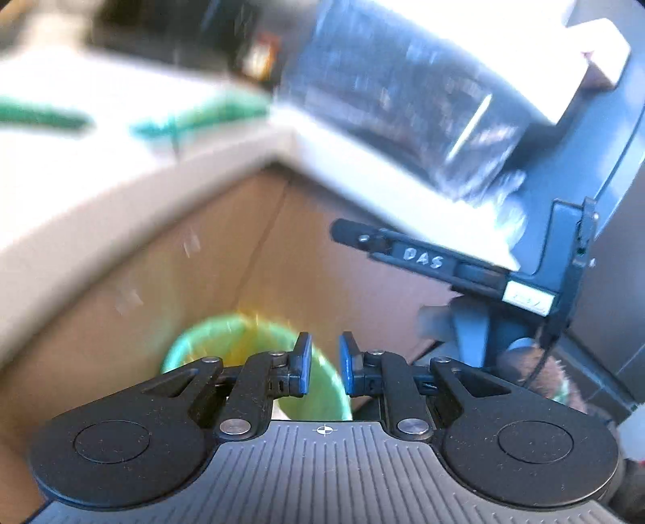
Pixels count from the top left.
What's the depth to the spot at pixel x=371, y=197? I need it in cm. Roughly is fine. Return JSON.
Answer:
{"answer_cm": 42}
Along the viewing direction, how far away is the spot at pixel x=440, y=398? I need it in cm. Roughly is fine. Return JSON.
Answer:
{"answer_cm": 8}
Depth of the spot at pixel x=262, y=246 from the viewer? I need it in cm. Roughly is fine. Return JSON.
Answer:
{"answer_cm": 51}
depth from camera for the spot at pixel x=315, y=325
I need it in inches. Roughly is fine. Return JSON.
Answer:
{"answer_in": 23}
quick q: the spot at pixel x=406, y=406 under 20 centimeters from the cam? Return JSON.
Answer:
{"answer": true}
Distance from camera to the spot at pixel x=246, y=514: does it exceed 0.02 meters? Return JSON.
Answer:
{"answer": true}
